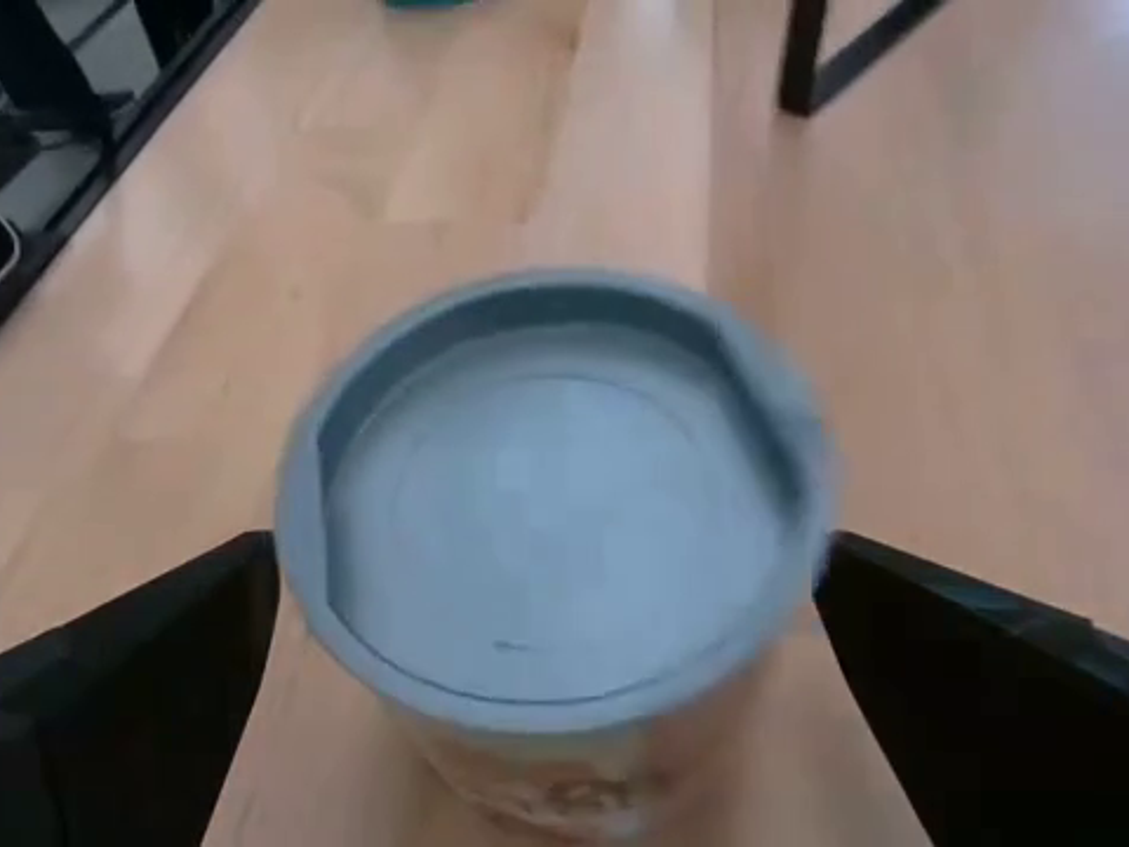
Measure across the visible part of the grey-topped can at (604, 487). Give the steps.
Actual size: about 5.9 cm
Endpoints: (390, 702), (756, 336)
Size in pixels = sqrt((756 - 390)^2 + (702 - 336)^2) = 518 px
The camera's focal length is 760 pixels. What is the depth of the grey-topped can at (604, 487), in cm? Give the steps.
Depth = focal length * actual size / size in pixels = 760 * 5.9 / 518 = 8.7 cm
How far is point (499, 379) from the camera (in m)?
0.102
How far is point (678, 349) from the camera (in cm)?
9.9
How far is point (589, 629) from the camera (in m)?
0.077
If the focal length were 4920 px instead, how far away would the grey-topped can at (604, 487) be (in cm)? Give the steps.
Depth = focal length * actual size / size in pixels = 4920 * 5.9 / 518 = 56.0 cm
